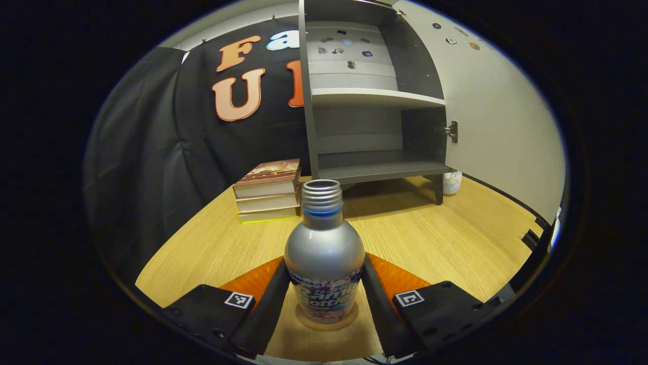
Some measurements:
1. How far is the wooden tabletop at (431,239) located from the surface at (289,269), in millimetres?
306 millimetres.
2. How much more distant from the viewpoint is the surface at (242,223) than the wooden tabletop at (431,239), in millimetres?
139 millimetres.
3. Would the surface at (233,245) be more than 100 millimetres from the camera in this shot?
Yep.
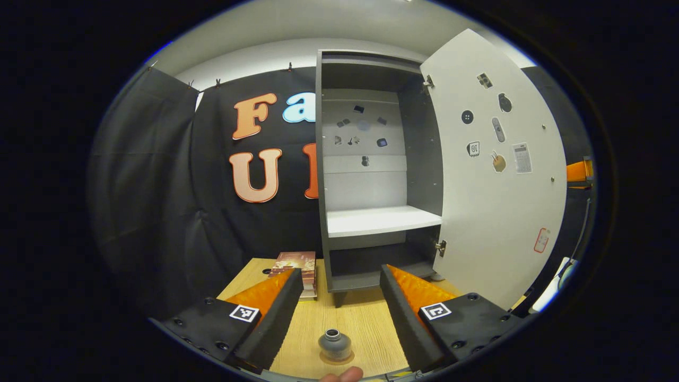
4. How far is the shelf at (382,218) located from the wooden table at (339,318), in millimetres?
400 millimetres.
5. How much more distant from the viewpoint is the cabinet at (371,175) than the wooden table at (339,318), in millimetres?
296 millimetres.
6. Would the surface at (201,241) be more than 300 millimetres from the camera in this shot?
Yep.
